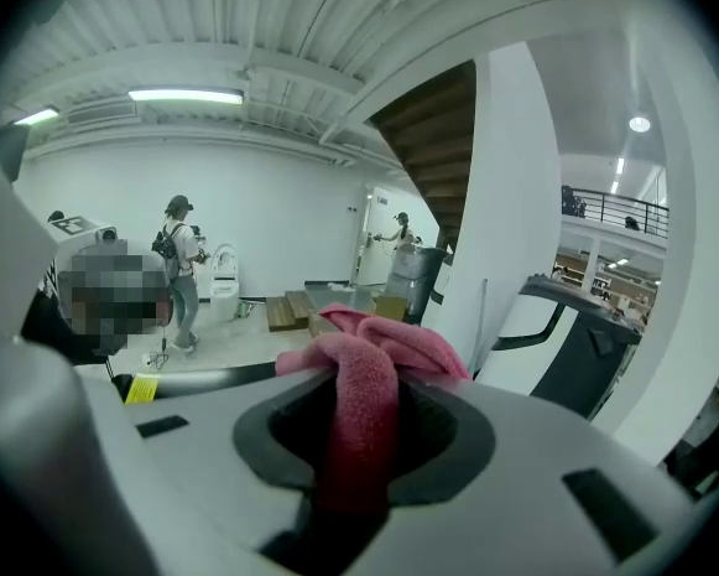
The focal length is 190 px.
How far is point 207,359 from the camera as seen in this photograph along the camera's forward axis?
166.0cm

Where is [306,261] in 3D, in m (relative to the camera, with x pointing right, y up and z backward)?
(-0.966, 0.465, -3.297)

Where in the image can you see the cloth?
[370,364]

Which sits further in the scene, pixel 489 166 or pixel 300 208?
pixel 300 208

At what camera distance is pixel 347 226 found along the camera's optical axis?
11.306 feet

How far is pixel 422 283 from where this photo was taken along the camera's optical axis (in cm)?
221.1

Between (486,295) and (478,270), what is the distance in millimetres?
201

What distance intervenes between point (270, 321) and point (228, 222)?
1665 millimetres

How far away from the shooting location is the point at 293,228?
117.87 inches

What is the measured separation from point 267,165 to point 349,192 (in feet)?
4.942

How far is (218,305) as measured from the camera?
87.48 inches

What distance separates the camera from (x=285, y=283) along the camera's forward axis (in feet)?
10.602

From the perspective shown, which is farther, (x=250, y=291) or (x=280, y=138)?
(x=250, y=291)

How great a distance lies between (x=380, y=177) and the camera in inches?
133.99

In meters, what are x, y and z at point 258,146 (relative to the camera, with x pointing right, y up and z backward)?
(-1.548, 2.094, -2.180)

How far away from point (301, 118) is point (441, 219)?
2539 mm

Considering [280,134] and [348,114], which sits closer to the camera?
[348,114]

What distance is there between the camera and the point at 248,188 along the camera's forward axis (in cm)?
243.1
